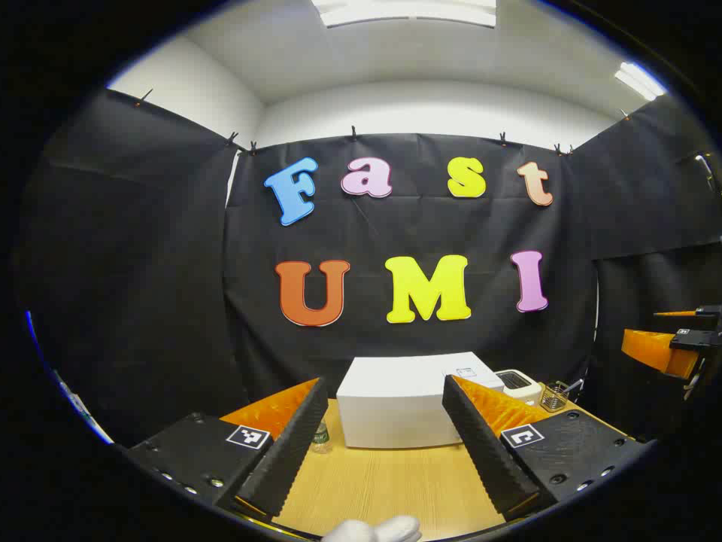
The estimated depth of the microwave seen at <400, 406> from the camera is 44.7 cm.
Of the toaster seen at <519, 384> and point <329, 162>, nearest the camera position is the toaster seen at <519, 384>.
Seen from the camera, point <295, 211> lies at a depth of 98.5 cm.
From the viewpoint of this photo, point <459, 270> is 89.8 cm away.
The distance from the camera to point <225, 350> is 84.8 cm.
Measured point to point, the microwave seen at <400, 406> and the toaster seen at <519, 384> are 37.7 cm apart.
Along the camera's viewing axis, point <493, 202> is 91.1 cm out.
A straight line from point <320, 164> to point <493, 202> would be 81.2 cm long.
